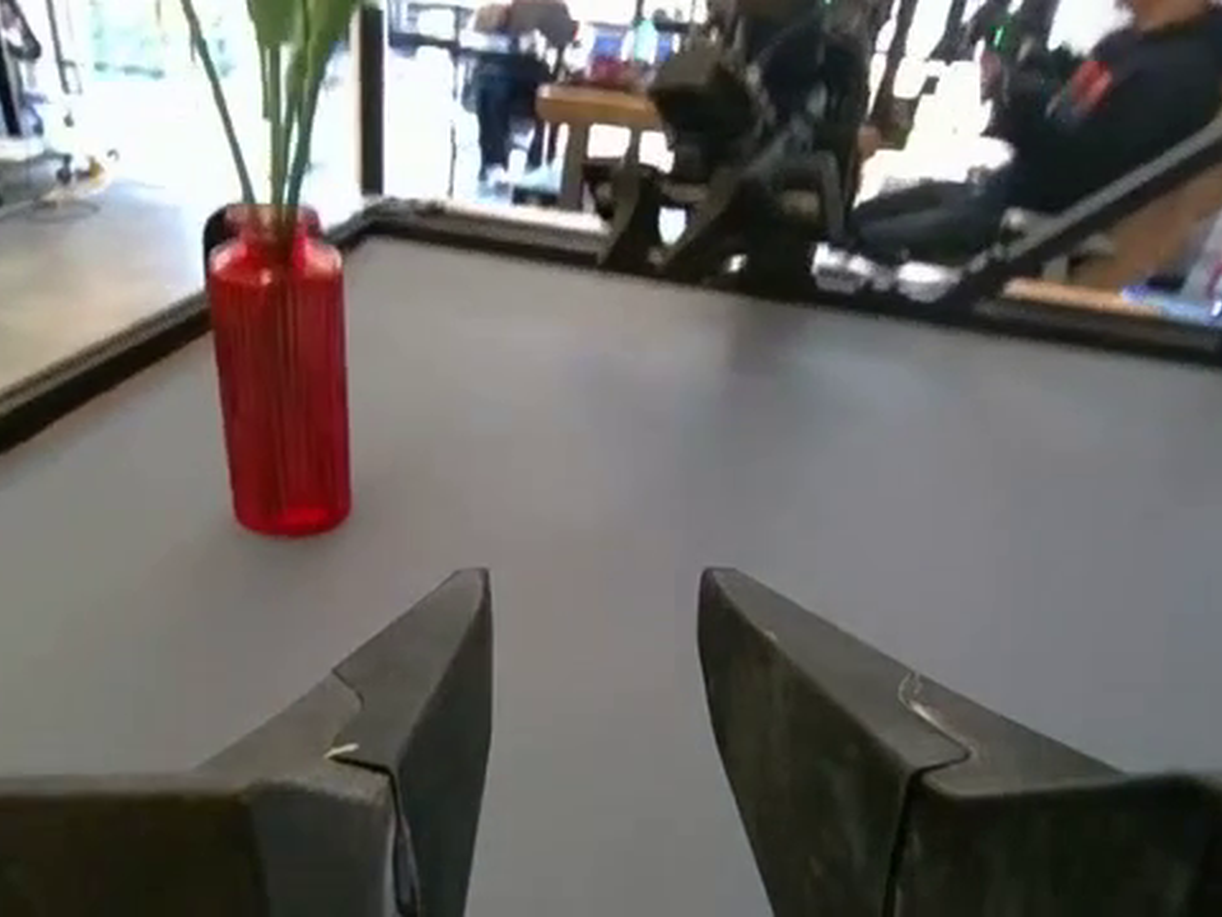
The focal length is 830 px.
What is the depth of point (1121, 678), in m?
0.32
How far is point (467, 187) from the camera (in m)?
4.04
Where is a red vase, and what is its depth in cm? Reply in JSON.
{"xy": [276, 268], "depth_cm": 31.0}
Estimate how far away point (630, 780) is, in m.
0.26
